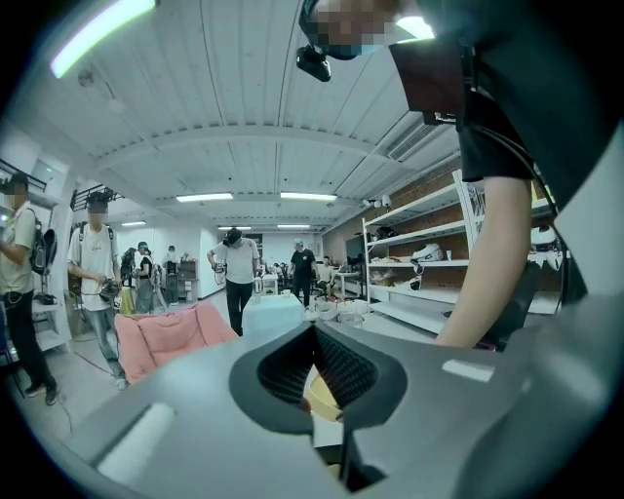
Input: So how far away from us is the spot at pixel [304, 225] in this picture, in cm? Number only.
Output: 548.2
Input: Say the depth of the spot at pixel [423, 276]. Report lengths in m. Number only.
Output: 2.388
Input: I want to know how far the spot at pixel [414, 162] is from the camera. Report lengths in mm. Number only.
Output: 1934
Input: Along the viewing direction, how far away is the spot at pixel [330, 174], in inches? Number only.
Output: 116.8
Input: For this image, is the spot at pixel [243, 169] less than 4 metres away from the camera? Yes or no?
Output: yes
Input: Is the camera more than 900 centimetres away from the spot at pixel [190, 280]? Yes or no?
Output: no
